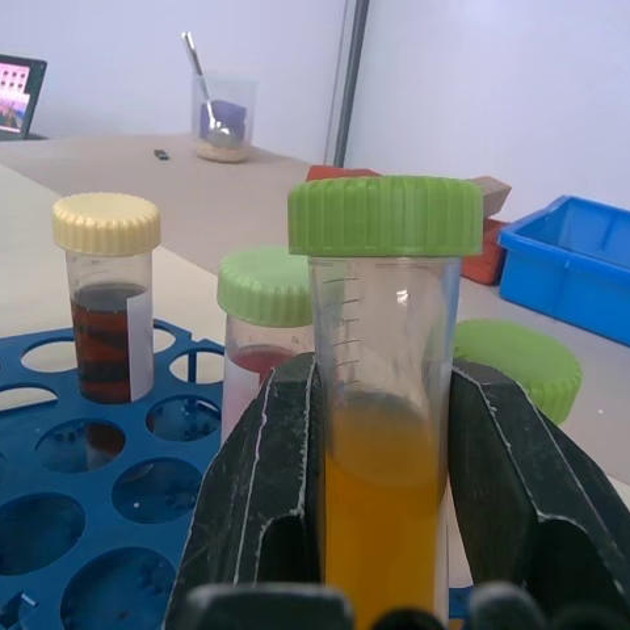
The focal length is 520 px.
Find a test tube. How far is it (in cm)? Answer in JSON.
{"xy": [386, 242], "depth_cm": 7.3}
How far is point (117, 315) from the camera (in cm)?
18.0
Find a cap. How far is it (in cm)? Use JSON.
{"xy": [95, 223], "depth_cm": 17.0}
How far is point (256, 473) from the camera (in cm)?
6.2
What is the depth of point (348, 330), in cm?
8.1
